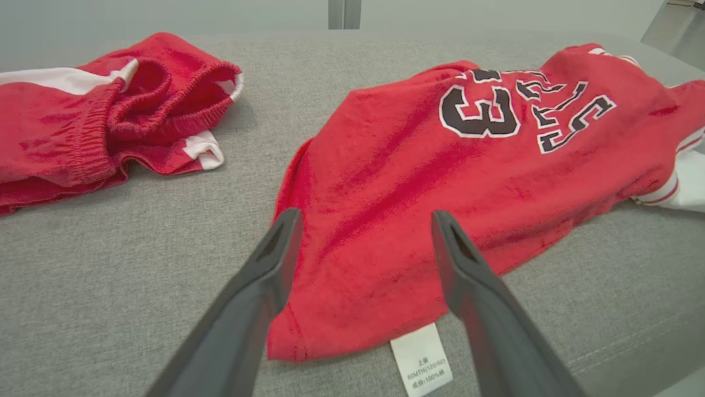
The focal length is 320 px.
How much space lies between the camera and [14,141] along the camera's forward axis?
0.620 feet

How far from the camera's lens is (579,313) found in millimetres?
192

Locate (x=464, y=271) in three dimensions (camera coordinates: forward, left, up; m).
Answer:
(0.080, -0.028, -0.019)

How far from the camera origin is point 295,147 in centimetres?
24.5

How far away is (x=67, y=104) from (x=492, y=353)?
293mm

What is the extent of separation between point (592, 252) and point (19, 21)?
95.5 centimetres

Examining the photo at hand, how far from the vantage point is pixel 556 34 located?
51.6cm

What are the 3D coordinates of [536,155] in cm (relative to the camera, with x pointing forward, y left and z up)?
(23.5, -13.7, 3.2)

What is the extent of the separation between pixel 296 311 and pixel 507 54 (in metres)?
0.415

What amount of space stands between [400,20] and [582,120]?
64.6 centimetres

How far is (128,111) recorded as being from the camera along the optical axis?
0.655 feet

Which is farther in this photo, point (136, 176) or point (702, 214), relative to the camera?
point (702, 214)

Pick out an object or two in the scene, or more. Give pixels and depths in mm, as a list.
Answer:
- white care label [421, 360]: 164 mm

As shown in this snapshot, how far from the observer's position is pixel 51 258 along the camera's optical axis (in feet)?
0.570

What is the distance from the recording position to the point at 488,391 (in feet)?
0.211

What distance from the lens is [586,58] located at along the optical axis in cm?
27.9

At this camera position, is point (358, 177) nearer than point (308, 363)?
No

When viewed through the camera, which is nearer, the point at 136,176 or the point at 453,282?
the point at 453,282
